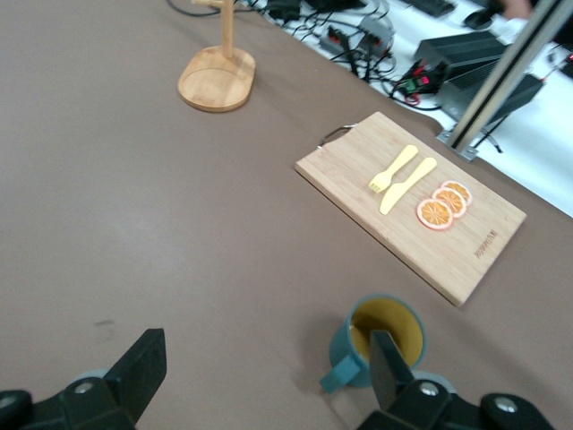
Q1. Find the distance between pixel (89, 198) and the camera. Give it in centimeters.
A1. 50.4 centimeters.

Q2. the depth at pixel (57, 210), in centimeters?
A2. 48.6 centimeters.

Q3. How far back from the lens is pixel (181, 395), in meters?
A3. 0.376 meters.

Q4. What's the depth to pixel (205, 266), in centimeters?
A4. 46.9 centimeters.

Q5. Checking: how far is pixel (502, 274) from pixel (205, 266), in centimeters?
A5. 44.5 centimeters.

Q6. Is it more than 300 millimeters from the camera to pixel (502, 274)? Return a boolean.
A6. True

